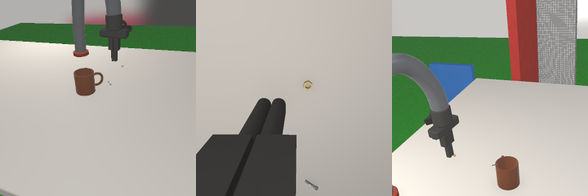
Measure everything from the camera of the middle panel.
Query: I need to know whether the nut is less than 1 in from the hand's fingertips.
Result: No
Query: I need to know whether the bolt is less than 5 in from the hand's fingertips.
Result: No
